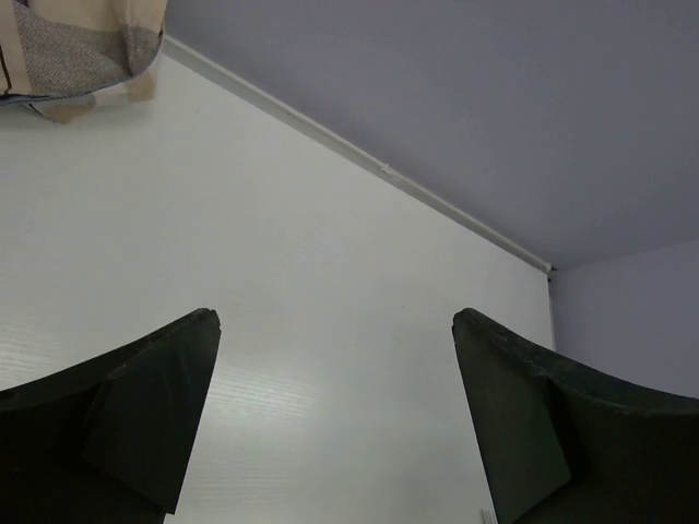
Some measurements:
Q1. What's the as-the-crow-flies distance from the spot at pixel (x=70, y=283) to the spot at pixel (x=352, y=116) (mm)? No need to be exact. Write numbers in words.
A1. Four hundred two millimetres.

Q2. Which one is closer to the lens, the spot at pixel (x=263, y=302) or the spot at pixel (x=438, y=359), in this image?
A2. The spot at pixel (x=263, y=302).

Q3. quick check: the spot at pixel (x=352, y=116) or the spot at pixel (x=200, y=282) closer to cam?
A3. The spot at pixel (x=200, y=282).

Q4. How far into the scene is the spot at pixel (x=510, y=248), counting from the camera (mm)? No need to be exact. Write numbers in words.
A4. Eight hundred seventy-eight millimetres.

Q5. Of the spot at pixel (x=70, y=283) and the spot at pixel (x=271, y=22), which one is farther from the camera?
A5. The spot at pixel (x=271, y=22).

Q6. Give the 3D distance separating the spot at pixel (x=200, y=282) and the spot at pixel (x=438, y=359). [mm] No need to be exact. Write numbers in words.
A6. Three hundred seventy-two millimetres.

